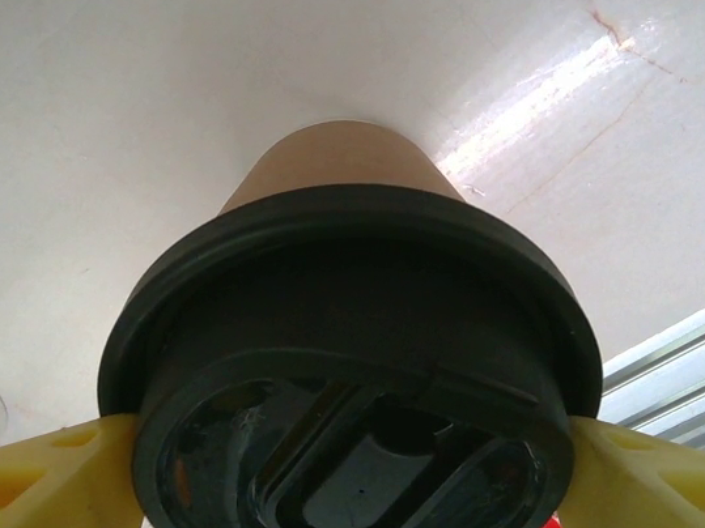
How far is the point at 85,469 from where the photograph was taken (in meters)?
0.071

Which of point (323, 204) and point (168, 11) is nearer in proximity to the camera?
point (323, 204)

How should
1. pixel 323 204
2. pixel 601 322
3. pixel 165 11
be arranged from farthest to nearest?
pixel 601 322 → pixel 165 11 → pixel 323 204

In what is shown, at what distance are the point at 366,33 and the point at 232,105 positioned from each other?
0.045 meters

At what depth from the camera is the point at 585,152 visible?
0.164 metres

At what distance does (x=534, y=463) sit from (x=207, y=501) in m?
0.054

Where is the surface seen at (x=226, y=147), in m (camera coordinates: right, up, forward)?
(-0.039, 0.037, 0.160)

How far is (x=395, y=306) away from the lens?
72 millimetres

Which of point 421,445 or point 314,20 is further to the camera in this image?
point 314,20

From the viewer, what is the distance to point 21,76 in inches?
5.79

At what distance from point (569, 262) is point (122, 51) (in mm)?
162

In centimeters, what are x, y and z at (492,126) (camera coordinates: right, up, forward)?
(4.3, 4.3, 15.8)

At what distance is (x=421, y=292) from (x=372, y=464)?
0.096 ft

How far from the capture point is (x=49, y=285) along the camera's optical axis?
186 millimetres

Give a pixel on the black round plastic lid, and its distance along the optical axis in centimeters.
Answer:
[348,333], 6.7 centimeters

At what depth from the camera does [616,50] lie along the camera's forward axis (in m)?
0.147

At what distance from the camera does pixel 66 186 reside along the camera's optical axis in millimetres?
166

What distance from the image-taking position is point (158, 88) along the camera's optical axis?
150 mm
